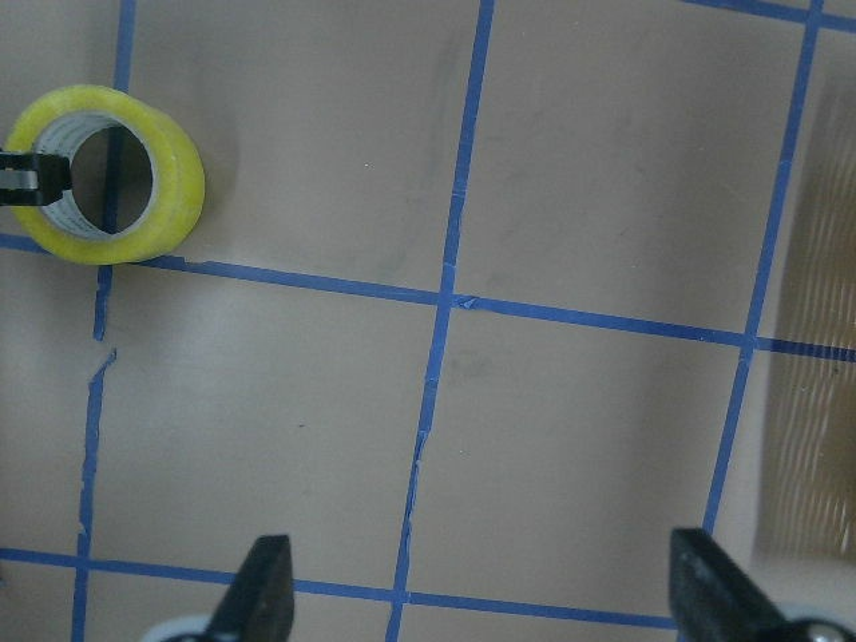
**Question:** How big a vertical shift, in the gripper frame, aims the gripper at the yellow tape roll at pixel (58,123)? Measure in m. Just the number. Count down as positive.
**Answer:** -0.158

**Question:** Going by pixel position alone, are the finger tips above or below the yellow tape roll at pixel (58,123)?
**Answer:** below

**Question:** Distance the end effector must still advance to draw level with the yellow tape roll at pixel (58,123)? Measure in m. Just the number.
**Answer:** 0.240

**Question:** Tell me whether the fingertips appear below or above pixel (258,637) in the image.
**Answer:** above

